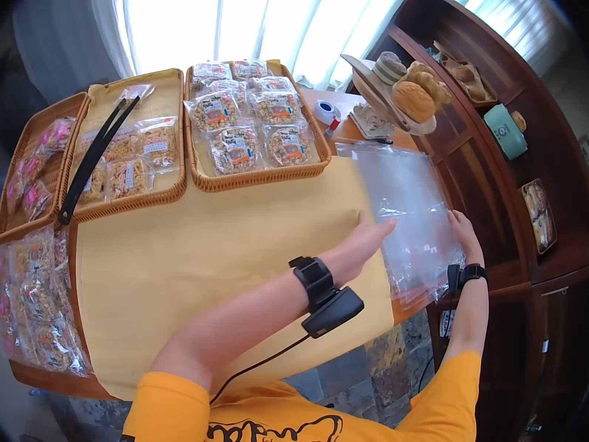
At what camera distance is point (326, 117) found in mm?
478

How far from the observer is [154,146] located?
0.32m

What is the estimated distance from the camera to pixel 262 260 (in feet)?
1.11

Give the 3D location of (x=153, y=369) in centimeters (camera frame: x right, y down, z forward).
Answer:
(-14.7, 15.6, 16.4)

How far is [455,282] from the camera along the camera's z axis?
37.6cm

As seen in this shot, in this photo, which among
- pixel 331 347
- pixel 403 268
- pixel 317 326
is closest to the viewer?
pixel 317 326

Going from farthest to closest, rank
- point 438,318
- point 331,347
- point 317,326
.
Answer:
point 438,318, point 331,347, point 317,326

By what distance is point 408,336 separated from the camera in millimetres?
1207

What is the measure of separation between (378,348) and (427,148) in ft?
4.51

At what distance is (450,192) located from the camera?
50.01 inches

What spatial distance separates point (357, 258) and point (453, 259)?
38.0cm

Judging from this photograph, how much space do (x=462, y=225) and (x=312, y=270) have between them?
1.358ft

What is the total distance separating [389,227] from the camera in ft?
0.99

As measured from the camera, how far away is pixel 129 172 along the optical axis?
0.28m

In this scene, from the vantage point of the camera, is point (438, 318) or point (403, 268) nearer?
point (403, 268)

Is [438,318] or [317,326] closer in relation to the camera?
[317,326]

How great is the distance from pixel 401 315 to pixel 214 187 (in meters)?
0.41

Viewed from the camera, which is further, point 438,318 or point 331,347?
point 438,318

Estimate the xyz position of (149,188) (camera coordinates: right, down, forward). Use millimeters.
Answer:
(-224, -51, 298)

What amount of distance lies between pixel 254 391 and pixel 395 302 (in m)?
0.31

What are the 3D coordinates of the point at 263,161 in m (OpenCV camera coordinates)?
(-0.053, -0.103, 0.380)

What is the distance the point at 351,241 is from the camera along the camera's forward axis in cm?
27.4

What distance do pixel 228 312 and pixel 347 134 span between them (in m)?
0.48
